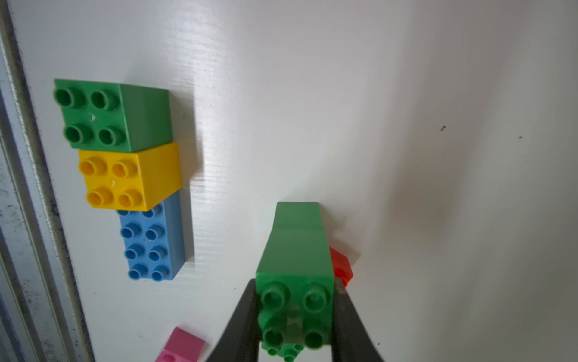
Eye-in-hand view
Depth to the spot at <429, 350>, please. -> 21 centimetres
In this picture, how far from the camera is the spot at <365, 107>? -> 13 centimetres
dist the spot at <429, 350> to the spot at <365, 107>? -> 24 centimetres
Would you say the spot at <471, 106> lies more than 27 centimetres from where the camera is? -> no
